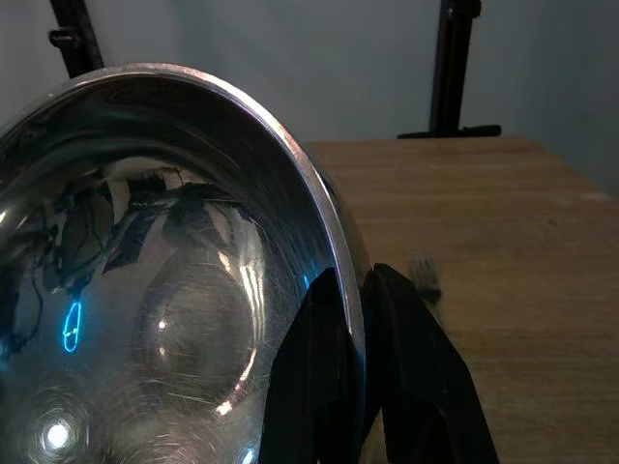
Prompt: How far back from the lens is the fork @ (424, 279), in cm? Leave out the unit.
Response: 32

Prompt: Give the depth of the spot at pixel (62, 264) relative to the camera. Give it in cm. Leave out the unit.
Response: 15

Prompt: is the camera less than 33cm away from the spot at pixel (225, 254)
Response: yes

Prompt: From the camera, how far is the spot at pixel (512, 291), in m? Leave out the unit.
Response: 0.32

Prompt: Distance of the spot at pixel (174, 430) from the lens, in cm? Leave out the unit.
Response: 12

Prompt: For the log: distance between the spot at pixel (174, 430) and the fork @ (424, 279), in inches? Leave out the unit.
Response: 10

